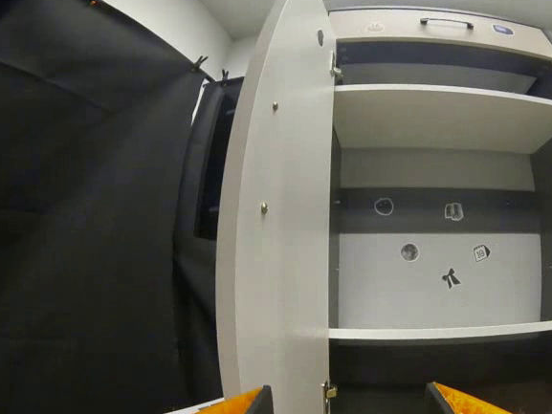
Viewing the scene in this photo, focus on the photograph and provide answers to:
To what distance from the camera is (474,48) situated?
1.474 ft

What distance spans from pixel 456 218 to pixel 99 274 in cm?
88.8

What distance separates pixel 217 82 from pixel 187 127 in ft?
1.065

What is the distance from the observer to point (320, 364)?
31.4 centimetres

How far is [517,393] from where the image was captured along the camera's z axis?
1.065ft

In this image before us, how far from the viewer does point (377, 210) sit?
0.651 m

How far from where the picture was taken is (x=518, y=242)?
523 millimetres

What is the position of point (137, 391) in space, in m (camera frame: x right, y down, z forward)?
(-0.449, 0.550, 0.665)

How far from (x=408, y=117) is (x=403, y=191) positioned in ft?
0.654

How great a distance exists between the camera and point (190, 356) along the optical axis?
0.874 m

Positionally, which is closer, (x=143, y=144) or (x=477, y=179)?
(x=477, y=179)

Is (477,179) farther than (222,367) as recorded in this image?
Yes

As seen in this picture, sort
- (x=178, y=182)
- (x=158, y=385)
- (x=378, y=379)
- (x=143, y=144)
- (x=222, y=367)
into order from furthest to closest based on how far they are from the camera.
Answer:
(x=178, y=182) > (x=143, y=144) > (x=158, y=385) > (x=378, y=379) > (x=222, y=367)

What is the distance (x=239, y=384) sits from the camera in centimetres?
15.3

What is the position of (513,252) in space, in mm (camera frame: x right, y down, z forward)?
(521, 99, 523)

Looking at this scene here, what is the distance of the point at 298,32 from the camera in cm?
29.8

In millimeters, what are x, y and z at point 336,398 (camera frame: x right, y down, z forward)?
(91, 397, 453)

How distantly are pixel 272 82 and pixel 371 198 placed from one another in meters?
0.489

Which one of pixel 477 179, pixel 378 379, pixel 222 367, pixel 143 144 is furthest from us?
pixel 143 144

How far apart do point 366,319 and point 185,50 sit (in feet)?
6.061

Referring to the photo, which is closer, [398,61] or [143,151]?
[398,61]

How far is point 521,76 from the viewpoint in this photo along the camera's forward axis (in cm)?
46.6

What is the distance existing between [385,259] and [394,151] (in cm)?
29.1
